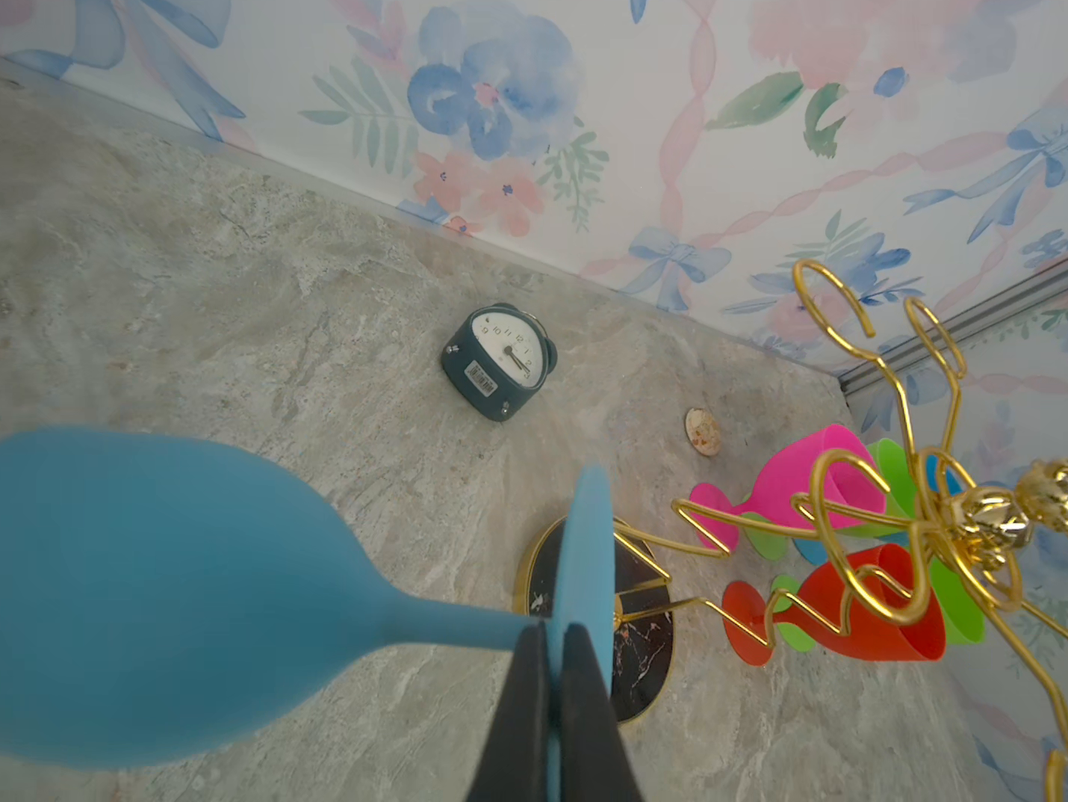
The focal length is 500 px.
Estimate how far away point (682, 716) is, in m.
0.438
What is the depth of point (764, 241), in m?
0.635
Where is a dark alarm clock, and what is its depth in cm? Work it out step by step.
Location: (500, 351)
Edge pixels: (462, 395), (536, 319)
Size in pixels = √((536 - 462)² + (395 - 319)²) = 106 px
True size ≈ 9.6 cm
Depth = focal length · true size / size in pixels = 500 · 9.6 / 106 = 45.3 cm
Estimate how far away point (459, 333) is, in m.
0.436
